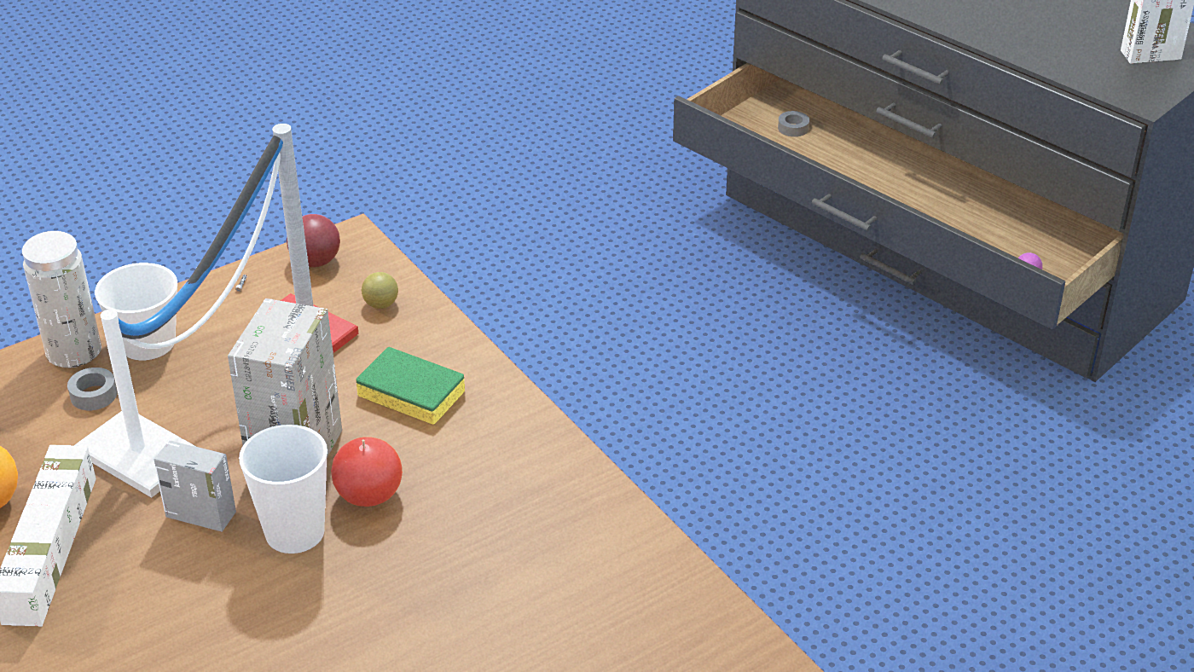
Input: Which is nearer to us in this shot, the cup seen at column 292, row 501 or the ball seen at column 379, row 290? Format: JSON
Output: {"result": "cup"}
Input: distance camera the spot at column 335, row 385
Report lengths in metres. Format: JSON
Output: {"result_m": 1.93}
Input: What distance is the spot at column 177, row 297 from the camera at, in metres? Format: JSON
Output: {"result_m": 1.90}
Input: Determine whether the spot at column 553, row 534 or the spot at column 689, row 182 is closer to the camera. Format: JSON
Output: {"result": "spot at column 553, row 534"}
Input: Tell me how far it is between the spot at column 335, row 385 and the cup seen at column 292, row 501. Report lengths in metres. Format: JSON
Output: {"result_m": 0.19}
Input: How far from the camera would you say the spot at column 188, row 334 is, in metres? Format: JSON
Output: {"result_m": 1.93}
